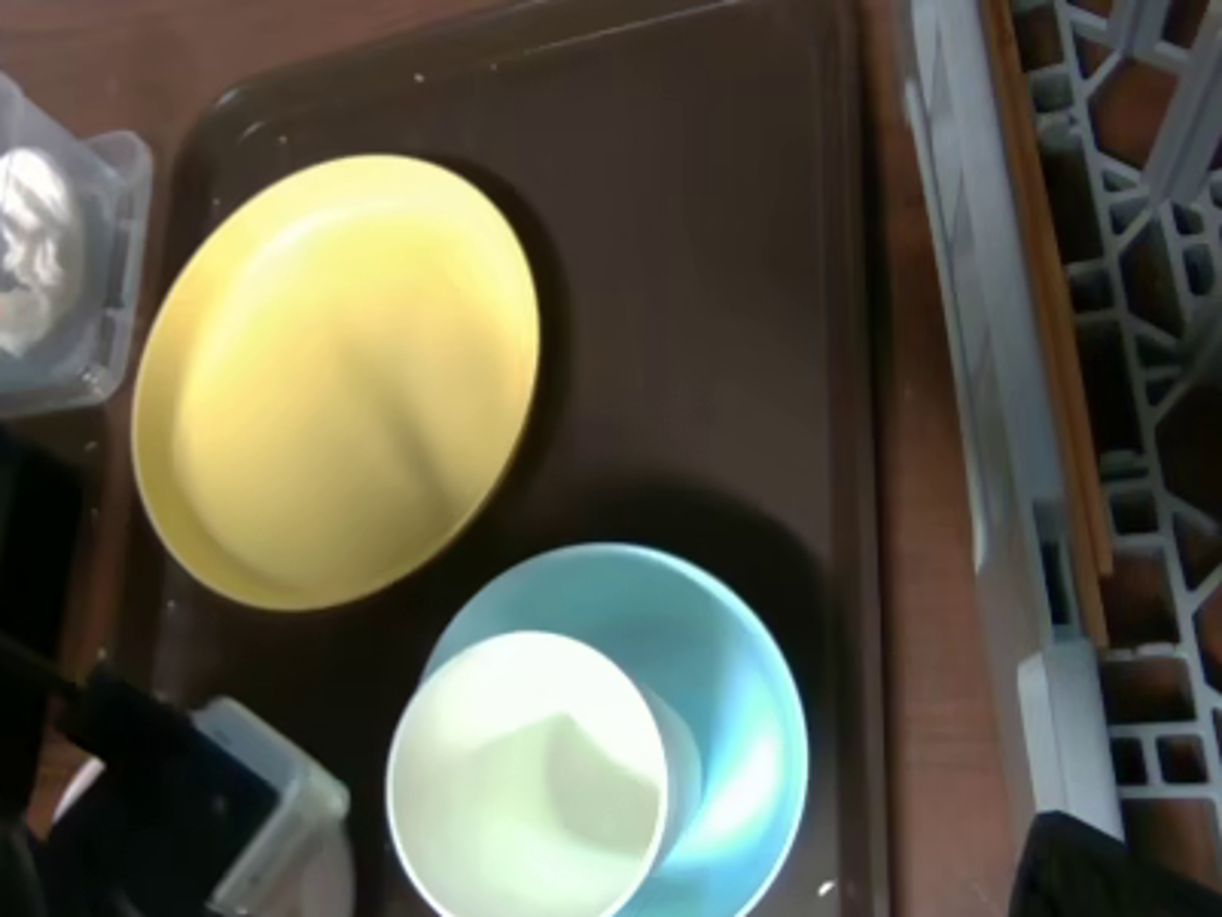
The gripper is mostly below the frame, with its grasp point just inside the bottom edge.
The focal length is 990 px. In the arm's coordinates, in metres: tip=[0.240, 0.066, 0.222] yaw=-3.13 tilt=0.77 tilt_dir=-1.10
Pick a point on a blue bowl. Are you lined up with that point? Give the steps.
Blue bowl: at (745, 732)
Spot straight below the gripper: (790, 836)
Error right in the picture ≈ -0.018 m
Error up in the picture ≈ 0.029 m
Picture right, in the arm's axes = (cos(yaw), sin(yaw)) = (cos(-3.13), sin(-3.13)) = (-1.000, -0.012)
Picture up, in the arm's axes = (-sin(yaw), cos(yaw)) = (0.012, -1.000)
Move = error right * picture right + error up * picture up = -0.018 * (-1.000, -0.012) + 0.029 * (0.012, -1.000) = (0.018, -0.029) m
Target = tip + move = (0.240, 0.066) + (0.018, -0.029) = (0.258, 0.037) m
Distance to move = sqrt(0.018^2 + (-0.029)^2) = 0.034 m
Lined up (within 0.02 m)? 0.034 >= 0.02, so no
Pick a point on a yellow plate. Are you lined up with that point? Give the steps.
Yellow plate: at (339, 382)
Spot straight below the gripper: (790, 836)
Error right in the picture ≈ -0.172 m
Error up in the picture ≈ 0.172 m
Picture right, in the arm's axes = (cos(yaw), sin(yaw)) = (cos(-3.13), sin(-3.13)) = (-1.000, -0.012)
Picture up, in the arm's axes = (-sin(yaw), cos(yaw)) = (0.012, -1.000)
Move = error right * picture right + error up * picture up = -0.172 * (-1.000, -0.012) + 0.172 * (0.012, -1.000) = (0.174, -0.170) m
Target = tip + move = (0.240, 0.066) + (0.174, -0.170) = (0.414, -0.104) m
Distance to move = sqrt(0.174^2 + (-0.170)^2) = 0.243 m
Lined up (within 0.02 m)? 0.243 >= 0.02, so no
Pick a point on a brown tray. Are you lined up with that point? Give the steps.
Brown tray: at (760, 275)
Spot straight below the gripper: (790, 836)
Error right in the picture ≈ -0.004 m
Error up in the picture ≈ 0.183 m
Picture right, in the arm's axes = (cos(yaw), sin(yaw)) = (cos(-3.13), sin(-3.13)) = (-1.000, -0.012)
Picture up, in the arm's axes = (-sin(yaw), cos(yaw)) = (0.012, -1.000)
Move = error right * picture right + error up * picture up = -0.004 * (-1.000, -0.012) + 0.183 * (0.012, -1.000) = (0.006, -0.183) m
Target = tip + move = (0.240, 0.066) + (0.006, -0.183) = (0.246, -0.117) m
Distance to move = sqrt(0.006^2 + (-0.183)^2) = 0.183 m
Lined up (within 0.02 m)? 0.183 >= 0.02, so no
